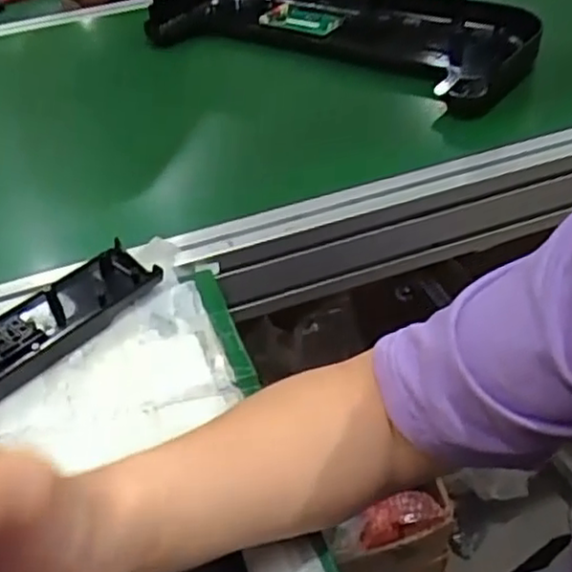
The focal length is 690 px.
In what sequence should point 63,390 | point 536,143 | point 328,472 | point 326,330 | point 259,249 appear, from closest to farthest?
point 328,472
point 63,390
point 259,249
point 536,143
point 326,330

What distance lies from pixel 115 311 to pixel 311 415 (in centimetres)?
20.2

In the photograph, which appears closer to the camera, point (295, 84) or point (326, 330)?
point (295, 84)

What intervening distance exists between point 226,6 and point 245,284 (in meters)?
0.514

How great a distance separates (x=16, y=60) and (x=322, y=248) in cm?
65.0

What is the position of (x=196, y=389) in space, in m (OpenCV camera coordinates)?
(-0.058, 0.067, 0.449)

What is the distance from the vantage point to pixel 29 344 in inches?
18.66

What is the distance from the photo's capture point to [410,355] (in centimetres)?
36.5

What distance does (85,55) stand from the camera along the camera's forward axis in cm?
97.8

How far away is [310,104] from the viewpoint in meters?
0.934

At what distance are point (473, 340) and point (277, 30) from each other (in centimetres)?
64.7

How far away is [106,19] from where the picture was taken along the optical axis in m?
0.979

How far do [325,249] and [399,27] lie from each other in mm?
391

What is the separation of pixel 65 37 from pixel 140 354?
0.675 meters

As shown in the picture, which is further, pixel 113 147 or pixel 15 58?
pixel 113 147

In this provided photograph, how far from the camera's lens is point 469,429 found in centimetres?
34.5

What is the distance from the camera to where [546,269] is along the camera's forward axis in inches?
12.24

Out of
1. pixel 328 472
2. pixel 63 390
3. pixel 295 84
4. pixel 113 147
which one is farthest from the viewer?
pixel 113 147

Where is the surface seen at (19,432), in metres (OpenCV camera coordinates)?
(-0.165, 0.091, 0.427)

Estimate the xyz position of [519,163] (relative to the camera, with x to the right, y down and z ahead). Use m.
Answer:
(0.206, -0.109, 0.613)

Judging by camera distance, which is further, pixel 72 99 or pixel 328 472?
pixel 72 99

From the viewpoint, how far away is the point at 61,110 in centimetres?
109.1

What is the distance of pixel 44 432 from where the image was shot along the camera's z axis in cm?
42.6
